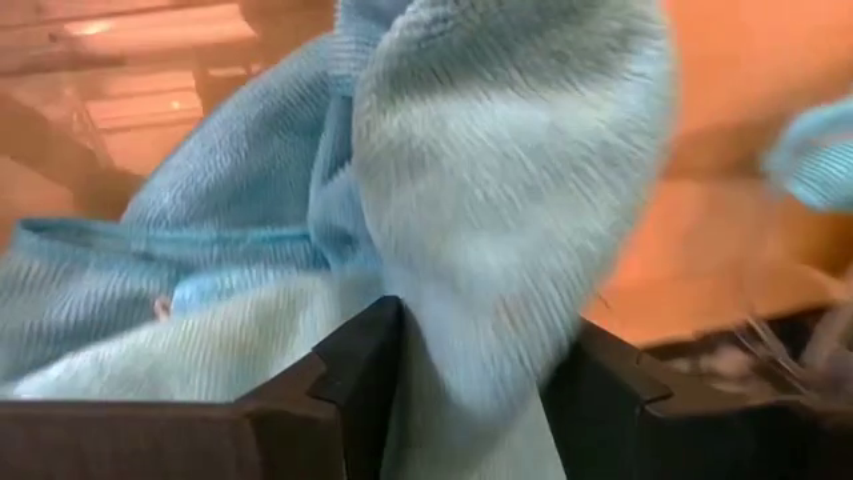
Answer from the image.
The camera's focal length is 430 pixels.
The in-plane displacement between the gripper axis and the teal-blue microfiber towel at (421, 168) amounts to 0.012 meters left and 0.040 meters up.
